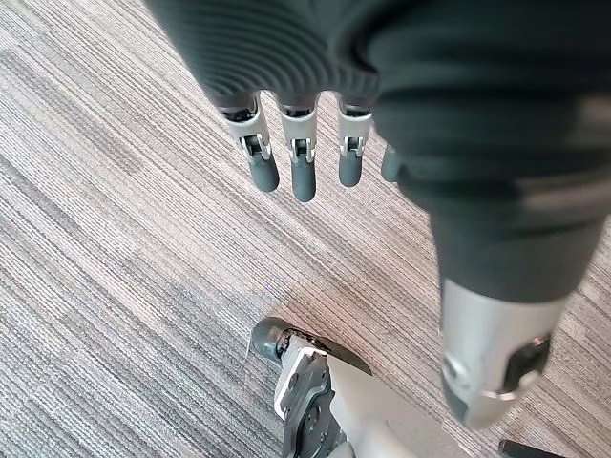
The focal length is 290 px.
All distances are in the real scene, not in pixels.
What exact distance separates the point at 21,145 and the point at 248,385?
551 mm

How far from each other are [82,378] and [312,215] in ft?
1.421

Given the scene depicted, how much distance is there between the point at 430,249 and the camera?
21.61 inches

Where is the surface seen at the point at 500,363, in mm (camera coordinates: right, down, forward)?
(40, 27, 62)

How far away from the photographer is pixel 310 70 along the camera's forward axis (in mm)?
71

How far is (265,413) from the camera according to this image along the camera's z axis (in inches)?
17.73

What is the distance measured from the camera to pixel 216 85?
84mm

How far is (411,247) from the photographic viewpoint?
54.1 cm

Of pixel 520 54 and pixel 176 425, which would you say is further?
pixel 176 425

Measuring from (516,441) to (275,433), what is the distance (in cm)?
39.9

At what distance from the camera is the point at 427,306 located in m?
0.516

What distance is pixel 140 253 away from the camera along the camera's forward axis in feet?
1.562

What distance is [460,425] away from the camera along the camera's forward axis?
46.9 cm

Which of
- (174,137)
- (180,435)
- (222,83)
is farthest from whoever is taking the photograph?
(174,137)

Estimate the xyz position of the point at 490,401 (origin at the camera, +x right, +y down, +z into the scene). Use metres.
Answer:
(0.041, 0.038, 0.067)

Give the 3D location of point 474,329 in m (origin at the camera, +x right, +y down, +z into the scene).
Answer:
(0.034, 0.020, 0.061)

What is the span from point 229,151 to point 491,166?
0.550 m

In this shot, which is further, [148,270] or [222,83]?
[148,270]

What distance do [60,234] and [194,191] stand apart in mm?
216

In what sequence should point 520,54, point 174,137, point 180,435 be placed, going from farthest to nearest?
point 174,137 → point 180,435 → point 520,54

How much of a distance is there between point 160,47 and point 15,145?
1.020ft

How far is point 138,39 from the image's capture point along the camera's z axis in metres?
0.561
